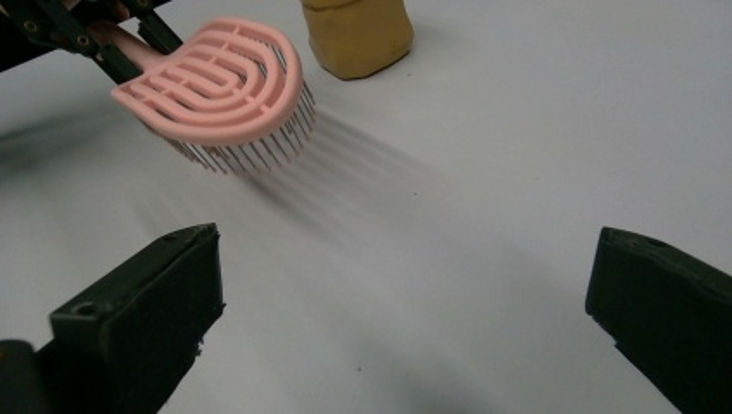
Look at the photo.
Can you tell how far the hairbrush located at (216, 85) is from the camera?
7 in from the camera.
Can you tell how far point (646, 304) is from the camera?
3 in from the camera.
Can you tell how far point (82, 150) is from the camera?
12 in from the camera.
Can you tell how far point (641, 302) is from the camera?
3 in from the camera.
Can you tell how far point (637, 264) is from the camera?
3 in from the camera.
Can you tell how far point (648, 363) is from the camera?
3 in from the camera.
